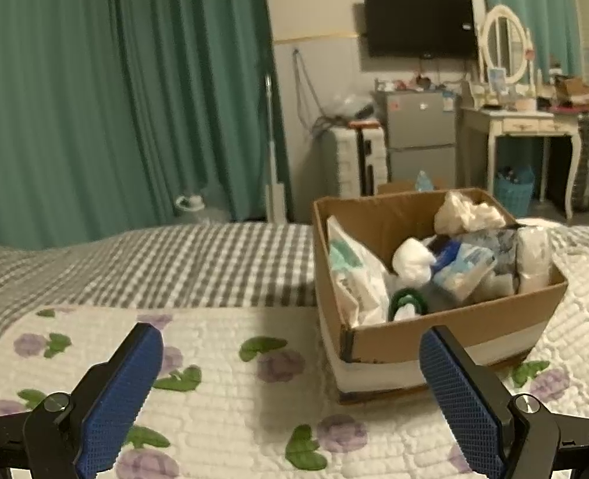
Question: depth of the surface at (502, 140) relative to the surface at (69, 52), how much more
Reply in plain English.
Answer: 72 cm farther.

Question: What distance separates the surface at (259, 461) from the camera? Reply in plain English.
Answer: Maybe 24 cm.

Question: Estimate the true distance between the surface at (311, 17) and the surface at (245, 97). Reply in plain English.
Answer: Around 61 cm, point to point.

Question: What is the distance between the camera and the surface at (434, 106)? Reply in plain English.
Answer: Maybe 165 cm.

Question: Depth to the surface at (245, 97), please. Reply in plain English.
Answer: The camera is 196 cm from the surface at (245, 97).

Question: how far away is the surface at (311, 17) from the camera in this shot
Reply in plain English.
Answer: 176 cm.

